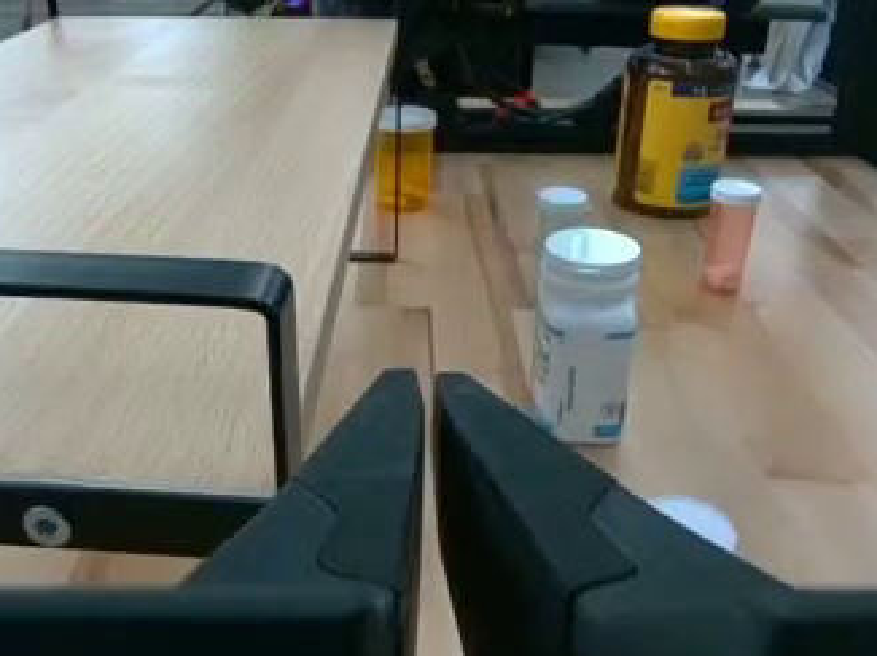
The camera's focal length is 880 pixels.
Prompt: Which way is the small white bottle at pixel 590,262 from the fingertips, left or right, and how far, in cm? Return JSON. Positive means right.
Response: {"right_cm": 7.4}

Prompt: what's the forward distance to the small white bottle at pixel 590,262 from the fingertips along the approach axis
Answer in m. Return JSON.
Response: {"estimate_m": 0.190}

